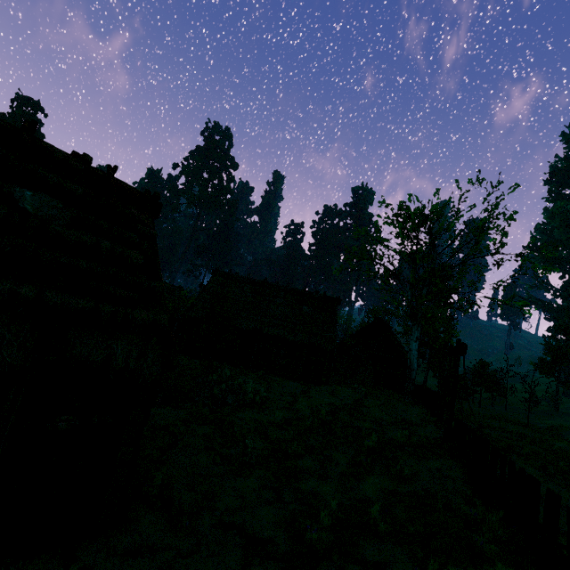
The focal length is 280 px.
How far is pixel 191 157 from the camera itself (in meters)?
77.2

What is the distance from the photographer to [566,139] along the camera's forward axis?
73625 millimetres

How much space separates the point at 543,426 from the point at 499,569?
33.3m

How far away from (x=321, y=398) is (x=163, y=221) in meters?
76.5

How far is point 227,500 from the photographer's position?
22.3 feet

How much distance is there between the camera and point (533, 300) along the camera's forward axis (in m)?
68.9

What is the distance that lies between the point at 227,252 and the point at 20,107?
49.3 meters

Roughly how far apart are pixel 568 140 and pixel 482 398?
6938cm

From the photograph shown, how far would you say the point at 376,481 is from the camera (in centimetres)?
785

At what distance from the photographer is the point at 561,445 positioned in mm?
15180

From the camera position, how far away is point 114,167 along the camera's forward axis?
29.0ft

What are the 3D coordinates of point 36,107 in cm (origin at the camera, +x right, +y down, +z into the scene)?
(-4839, -3454, 5541)

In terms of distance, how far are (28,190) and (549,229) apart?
9668 cm

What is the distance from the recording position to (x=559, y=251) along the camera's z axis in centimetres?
6731

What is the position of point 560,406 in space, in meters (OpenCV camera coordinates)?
(48.99, 21.61, 50.66)

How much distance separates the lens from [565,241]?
63.1 meters

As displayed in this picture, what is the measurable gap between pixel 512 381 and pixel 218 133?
318ft

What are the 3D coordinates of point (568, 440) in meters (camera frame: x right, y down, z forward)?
(21.21, 11.62, 21.31)
